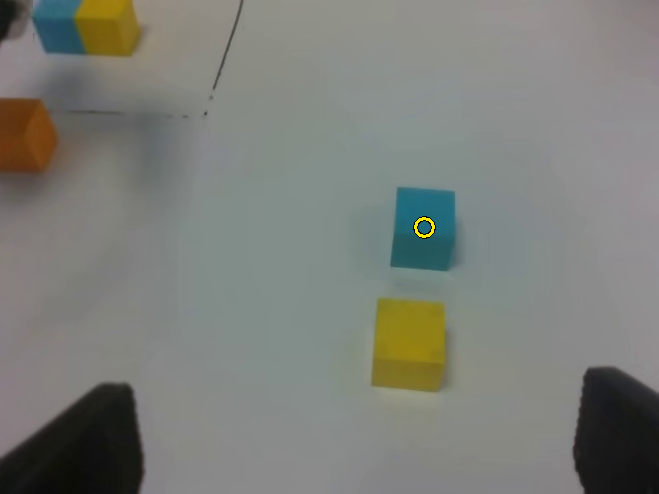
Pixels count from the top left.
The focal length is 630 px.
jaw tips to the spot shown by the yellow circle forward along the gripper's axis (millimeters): 292
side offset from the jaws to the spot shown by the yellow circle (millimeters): 69 to the right
